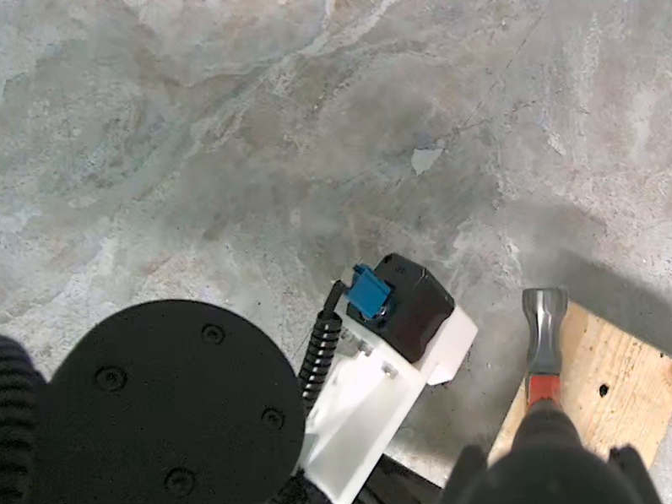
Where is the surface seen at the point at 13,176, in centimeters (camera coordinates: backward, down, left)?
(-46.3, -5.2, 19.6)

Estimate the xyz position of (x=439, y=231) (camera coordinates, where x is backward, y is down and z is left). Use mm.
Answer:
(-360, -11, -64)

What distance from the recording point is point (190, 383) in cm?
17.4

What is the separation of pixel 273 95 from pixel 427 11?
115 millimetres

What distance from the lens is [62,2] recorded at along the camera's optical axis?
46.3 cm

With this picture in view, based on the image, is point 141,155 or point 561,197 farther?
point 141,155

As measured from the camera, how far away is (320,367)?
0.252m

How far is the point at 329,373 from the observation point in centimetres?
25.6

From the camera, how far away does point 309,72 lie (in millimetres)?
398

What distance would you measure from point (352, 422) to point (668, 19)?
0.292 meters

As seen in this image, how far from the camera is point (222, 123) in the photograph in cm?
41.6

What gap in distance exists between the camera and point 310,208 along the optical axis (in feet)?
1.283

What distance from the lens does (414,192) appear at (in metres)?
0.367

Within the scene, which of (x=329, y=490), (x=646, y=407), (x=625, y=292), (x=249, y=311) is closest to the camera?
(x=329, y=490)

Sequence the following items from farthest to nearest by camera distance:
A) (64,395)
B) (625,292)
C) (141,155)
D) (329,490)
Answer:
(141,155), (625,292), (329,490), (64,395)

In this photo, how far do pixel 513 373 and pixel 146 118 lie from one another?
0.287 m

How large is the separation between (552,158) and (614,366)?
0.411 feet

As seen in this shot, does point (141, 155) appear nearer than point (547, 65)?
No

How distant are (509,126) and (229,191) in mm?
185

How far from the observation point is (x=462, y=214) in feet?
1.168

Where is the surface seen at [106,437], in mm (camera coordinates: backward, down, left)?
(-154, 35, 45)

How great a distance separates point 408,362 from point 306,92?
21.1 centimetres
